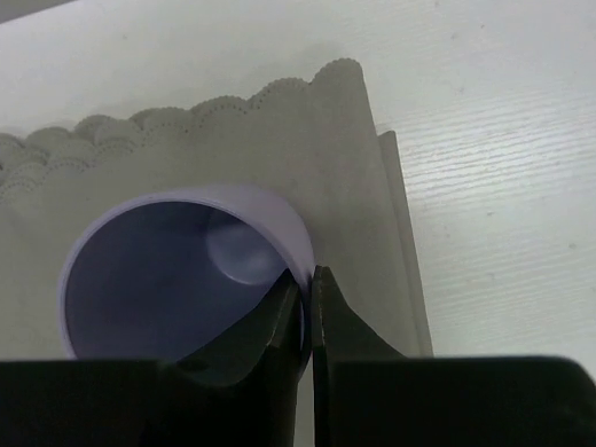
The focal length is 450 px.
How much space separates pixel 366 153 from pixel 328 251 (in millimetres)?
61

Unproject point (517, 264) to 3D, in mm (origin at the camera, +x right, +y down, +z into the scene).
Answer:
(126, 23, 252)

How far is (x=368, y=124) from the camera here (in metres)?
0.25

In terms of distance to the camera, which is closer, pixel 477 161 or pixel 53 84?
pixel 477 161

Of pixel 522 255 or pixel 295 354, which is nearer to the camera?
pixel 295 354

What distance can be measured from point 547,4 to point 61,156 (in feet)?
1.00

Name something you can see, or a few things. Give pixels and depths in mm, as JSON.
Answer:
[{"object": "cup", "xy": [173, 272], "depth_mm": 188}]

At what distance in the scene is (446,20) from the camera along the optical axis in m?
0.26

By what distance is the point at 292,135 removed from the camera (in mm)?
266

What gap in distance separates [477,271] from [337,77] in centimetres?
13.6

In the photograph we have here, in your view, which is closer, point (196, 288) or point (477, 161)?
point (196, 288)

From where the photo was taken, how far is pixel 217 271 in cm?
20.9

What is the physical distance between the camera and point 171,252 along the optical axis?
7.35 inches

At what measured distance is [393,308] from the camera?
0.26 meters

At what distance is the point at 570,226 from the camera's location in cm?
24.6

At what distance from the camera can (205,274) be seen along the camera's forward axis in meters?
0.20

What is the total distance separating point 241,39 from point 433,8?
117mm

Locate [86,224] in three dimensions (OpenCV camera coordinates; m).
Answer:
(-0.133, 0.000, 0.293)
